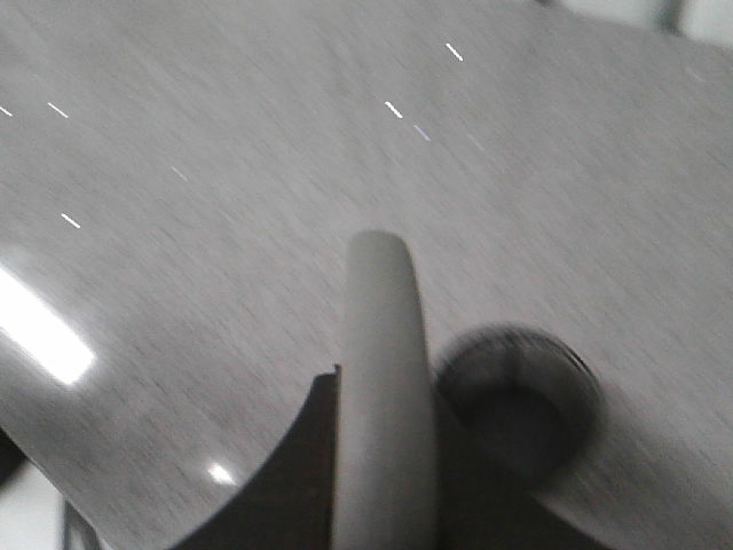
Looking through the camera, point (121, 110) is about 652 mm away.
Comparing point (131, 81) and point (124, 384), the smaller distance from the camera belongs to point (124, 384).
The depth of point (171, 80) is 663 mm.
